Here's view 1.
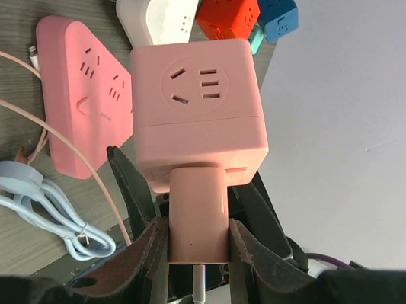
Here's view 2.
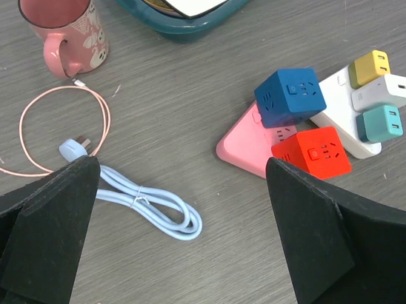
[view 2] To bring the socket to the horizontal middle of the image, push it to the left.
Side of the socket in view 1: left.
